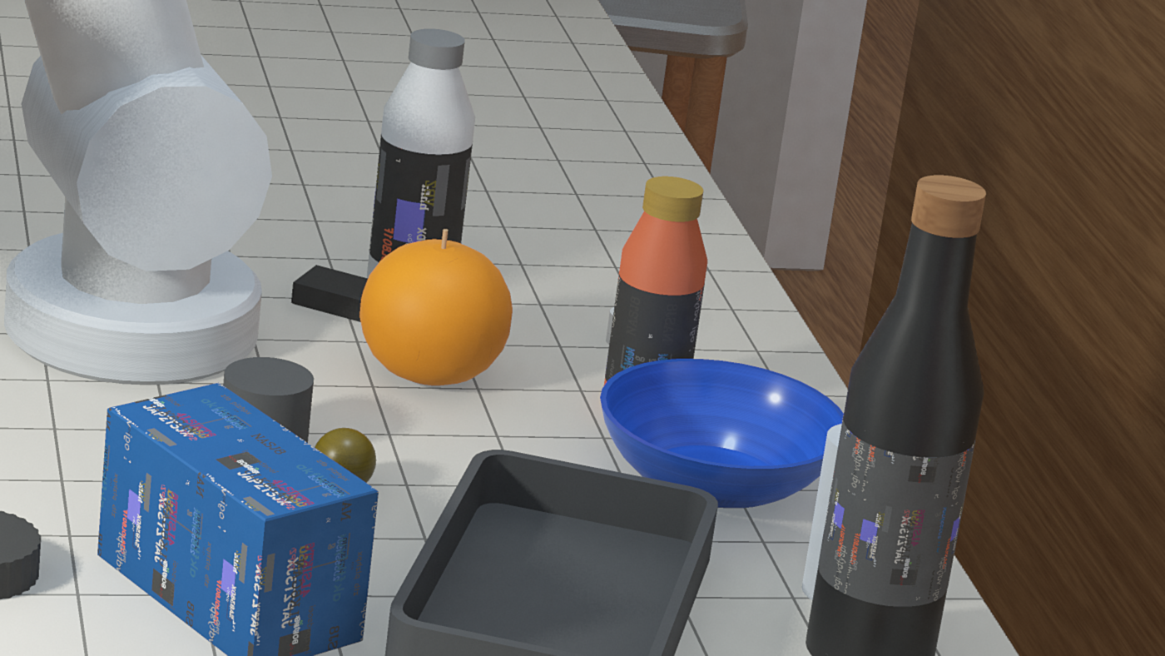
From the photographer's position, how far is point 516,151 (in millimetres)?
2055

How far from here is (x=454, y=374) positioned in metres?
1.696

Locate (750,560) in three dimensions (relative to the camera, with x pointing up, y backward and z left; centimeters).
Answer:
(-11.3, -158.1, -8.1)

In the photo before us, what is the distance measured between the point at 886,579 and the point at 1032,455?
805mm

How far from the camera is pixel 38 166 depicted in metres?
1.935

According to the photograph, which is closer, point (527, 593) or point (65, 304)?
point (527, 593)

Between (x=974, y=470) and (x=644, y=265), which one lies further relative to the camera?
(x=974, y=470)

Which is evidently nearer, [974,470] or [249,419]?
[249,419]

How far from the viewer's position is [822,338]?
11.204 feet

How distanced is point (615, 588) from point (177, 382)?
28.8cm

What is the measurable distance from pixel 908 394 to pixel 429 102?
1.464 ft

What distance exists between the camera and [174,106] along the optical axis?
1.628 meters

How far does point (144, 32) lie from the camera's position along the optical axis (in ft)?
5.329

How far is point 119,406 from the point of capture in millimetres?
1478

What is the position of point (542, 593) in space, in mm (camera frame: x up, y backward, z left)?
(-124, -1519, 19)

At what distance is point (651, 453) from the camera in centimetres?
159.4

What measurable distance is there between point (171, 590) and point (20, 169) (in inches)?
20.96
